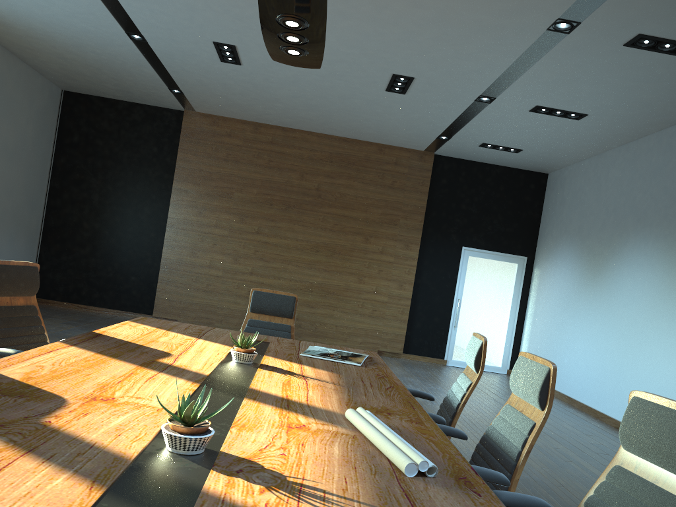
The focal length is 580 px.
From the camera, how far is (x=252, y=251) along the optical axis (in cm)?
1021

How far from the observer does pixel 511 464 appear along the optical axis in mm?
2407

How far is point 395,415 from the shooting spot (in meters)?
2.45

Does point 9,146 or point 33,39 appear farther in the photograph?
point 9,146

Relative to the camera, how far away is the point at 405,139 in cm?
975

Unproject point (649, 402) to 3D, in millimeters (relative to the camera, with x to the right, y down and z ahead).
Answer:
(1005, 393, 1887)

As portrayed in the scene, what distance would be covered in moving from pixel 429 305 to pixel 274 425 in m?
8.70

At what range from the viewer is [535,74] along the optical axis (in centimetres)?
609

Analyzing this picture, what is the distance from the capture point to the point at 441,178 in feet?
34.3

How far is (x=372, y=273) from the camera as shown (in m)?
10.3

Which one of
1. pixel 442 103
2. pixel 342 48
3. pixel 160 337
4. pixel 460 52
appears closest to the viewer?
pixel 160 337

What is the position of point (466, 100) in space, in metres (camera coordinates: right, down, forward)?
(1.59, -2.24, 7.25)

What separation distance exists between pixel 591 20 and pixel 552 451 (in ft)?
12.5

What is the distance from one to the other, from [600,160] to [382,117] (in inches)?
130

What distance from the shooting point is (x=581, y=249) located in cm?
884

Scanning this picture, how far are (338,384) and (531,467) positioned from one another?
8.98 ft

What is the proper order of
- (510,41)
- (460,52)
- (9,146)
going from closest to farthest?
(510,41) → (460,52) → (9,146)

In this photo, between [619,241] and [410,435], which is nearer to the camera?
[410,435]

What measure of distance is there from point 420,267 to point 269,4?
26.3 ft

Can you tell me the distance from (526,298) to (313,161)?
456 centimetres

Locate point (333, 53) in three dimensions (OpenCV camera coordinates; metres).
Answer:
(-0.05, -2.49, 6.40)

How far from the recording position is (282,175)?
10212mm
